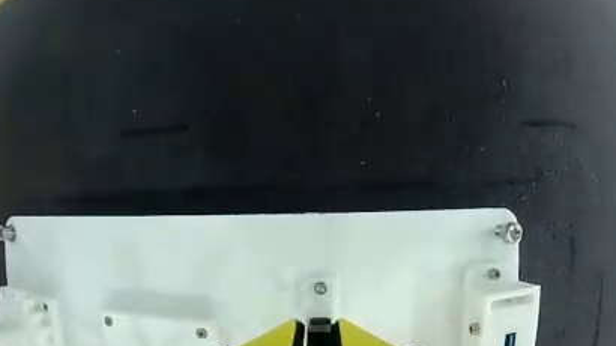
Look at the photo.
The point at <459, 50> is 0.0cm above the table.
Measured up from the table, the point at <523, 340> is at 2.9cm.
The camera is 13.6cm above the table.
